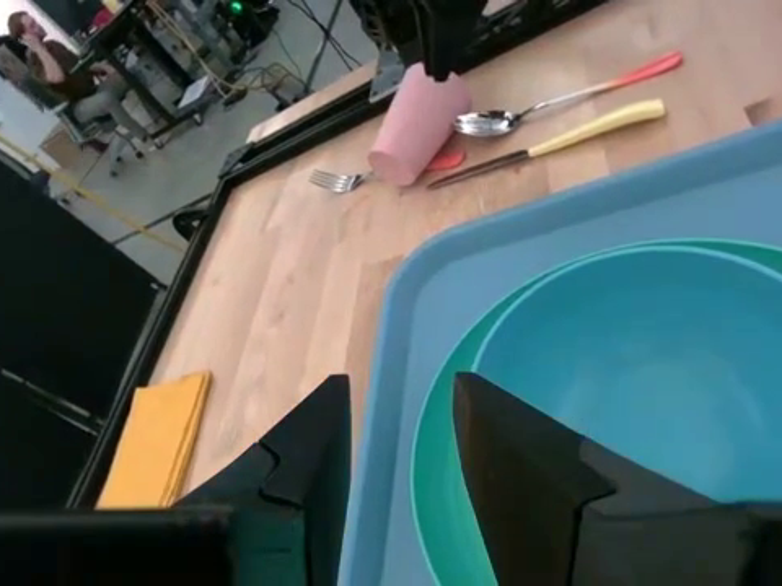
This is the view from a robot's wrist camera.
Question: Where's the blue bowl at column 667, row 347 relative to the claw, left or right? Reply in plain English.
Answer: Right!

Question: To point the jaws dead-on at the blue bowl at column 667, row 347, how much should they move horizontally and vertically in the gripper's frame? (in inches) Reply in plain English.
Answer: It's 6.2 inches right and 2.4 inches down.

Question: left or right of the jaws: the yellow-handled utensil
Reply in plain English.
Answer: Hmm, right.

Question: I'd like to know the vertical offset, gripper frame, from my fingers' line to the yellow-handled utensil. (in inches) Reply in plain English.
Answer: Approximately 2.1 inches up.

